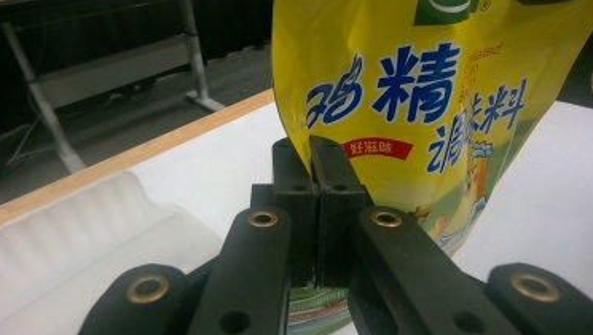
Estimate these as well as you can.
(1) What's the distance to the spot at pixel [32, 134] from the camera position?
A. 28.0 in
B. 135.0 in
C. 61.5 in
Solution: C
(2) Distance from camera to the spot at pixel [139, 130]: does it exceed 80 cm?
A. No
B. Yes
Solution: B
